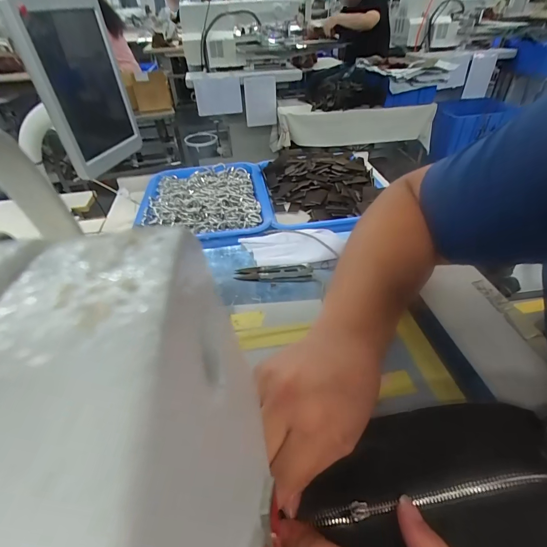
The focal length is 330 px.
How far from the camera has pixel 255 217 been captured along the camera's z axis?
0.539 meters

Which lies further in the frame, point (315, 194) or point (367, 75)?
point (367, 75)

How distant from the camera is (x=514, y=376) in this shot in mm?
328

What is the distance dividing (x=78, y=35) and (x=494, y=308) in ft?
2.208

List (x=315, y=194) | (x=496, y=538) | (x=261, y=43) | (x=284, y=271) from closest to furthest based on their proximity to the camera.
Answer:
(x=496, y=538), (x=284, y=271), (x=315, y=194), (x=261, y=43)

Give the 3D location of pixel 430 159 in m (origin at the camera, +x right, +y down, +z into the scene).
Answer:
(1.135, -0.824, 2.357)

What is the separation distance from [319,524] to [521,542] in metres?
0.128

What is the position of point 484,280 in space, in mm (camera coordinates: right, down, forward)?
(281, 10, 432)

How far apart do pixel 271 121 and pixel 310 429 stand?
2414mm

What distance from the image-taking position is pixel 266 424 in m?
0.206

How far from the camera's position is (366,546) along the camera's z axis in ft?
0.701

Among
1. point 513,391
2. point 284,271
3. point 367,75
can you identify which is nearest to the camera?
point 513,391

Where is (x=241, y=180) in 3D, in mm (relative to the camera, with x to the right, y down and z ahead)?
(-63, -186, 650)

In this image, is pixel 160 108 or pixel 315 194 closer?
pixel 315 194

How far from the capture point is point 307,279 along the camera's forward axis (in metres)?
0.425

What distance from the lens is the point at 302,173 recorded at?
0.643m

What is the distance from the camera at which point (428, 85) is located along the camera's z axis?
73.69 inches

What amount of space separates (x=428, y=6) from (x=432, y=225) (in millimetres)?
2652

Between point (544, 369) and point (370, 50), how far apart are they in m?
2.400

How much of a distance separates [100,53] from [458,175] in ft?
1.700

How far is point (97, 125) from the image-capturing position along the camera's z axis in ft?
1.813

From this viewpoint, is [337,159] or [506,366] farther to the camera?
[337,159]

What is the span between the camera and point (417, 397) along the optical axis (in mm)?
293
